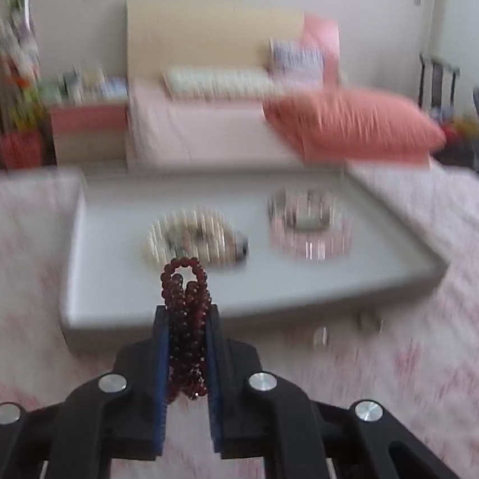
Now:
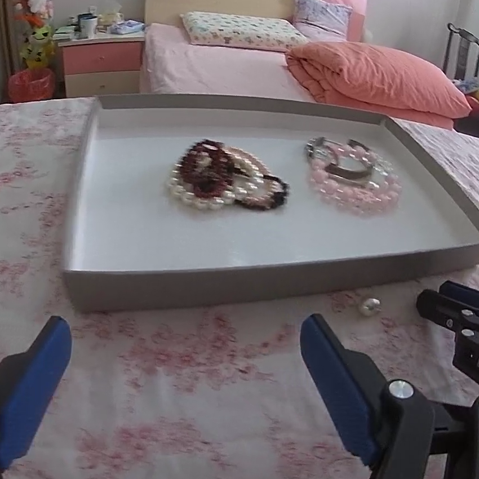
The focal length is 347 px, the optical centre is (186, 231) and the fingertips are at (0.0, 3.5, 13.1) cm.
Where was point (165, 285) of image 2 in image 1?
[142, 330]
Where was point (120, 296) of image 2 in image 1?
[107, 340]
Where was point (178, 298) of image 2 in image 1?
[154, 340]
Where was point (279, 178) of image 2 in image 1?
[241, 235]
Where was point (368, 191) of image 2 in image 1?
[323, 239]
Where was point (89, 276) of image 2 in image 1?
[83, 326]
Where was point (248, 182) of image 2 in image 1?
[213, 241]
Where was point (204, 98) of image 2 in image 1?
[176, 170]
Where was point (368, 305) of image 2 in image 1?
[316, 336]
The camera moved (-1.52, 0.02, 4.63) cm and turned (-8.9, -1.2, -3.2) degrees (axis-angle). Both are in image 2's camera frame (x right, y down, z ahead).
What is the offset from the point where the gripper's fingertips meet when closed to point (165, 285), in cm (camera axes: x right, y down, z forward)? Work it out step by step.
In image 1: (142, 330)
Lens distortion: too large to triangulate
Depth by eye ~ 16.4 cm
Right of the camera = (x - centre x) * depth / focal length = (165 - 186) * 16.4 / 347 = -1.0 cm
Down from the camera = (y - centre y) * depth / focal length = (285 - 231) * 16.4 / 347 = 2.6 cm
From the fingertips = (right, down, depth) - fingertips = (-1.0, 2.6, 16.4) - (0.0, 3.5, 13.1) = (-1.0, -0.9, 3.3) cm
Would closing now pinch that exact spot? no
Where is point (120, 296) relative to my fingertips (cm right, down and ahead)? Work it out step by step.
In image 1: (107, 340)
Lens distortion: too large to triangulate
Depth by eye ~ 16.7 cm
Right of the camera = (x - centre x) * depth / focal length = (120 - 186) * 16.7 / 347 = -3.2 cm
Down from the camera = (y - centre y) * depth / focal length = (296 - 231) * 16.7 / 347 = 3.1 cm
From the fingertips = (right, down, depth) - fingertips = (-3.2, 3.1, 16.7) - (0.0, 3.5, 13.1) = (-3.2, -0.4, 3.6) cm
Would closing now pinch that exact spot? no
